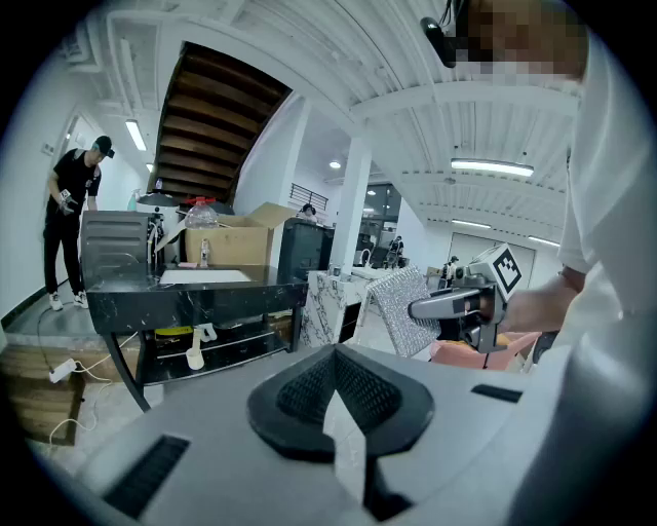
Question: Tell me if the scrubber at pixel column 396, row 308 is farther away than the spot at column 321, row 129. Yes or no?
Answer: no

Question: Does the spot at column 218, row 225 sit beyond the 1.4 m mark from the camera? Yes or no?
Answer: no

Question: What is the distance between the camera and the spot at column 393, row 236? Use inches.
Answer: I'd estimate 223.2 in.

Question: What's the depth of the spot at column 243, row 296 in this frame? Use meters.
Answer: That's 0.643 m.

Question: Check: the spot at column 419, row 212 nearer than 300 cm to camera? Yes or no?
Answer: no

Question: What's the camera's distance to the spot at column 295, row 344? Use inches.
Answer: It's 37.5 in away.

